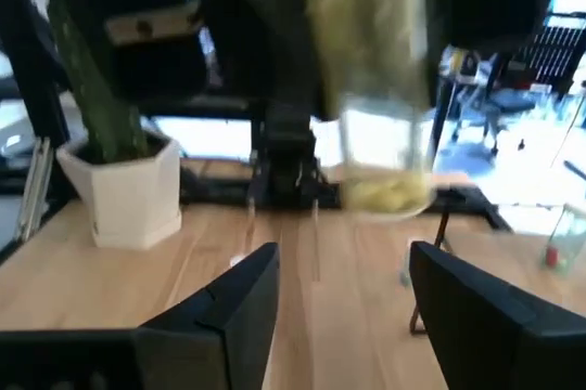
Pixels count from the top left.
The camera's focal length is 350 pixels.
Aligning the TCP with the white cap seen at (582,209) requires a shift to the right.
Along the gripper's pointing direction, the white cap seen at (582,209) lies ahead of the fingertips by 6.3 inches.
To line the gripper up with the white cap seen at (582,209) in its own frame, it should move 7.8 inches to the right and 2.1 inches down.
